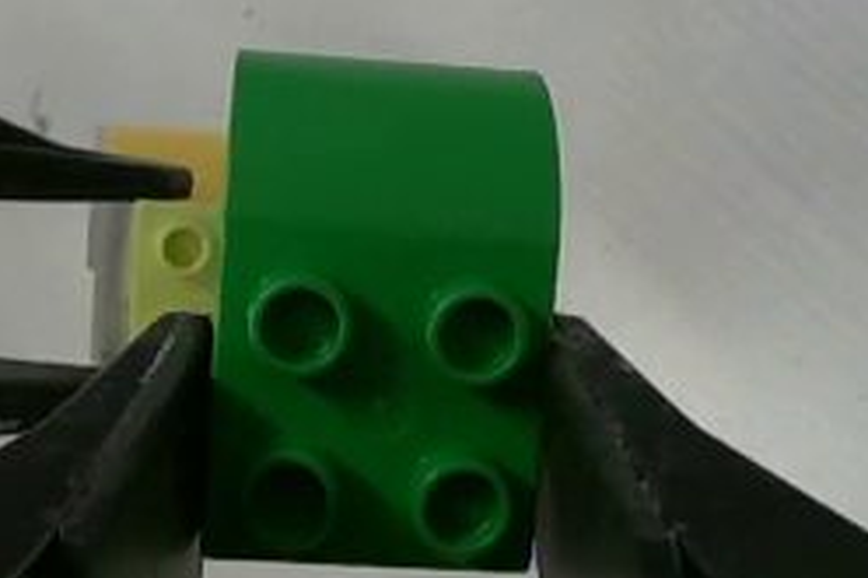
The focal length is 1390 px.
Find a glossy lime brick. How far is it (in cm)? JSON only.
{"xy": [393, 197], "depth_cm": 13.1}
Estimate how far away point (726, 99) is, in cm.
33.5
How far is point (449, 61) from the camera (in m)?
0.39
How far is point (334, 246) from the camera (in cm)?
13.0
